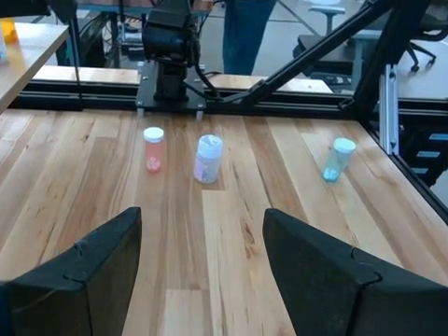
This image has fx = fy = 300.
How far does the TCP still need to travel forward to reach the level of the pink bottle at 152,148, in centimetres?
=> About 29.2 cm along the axis.
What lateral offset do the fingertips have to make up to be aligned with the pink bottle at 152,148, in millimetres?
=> Estimate: 49 mm to the left.
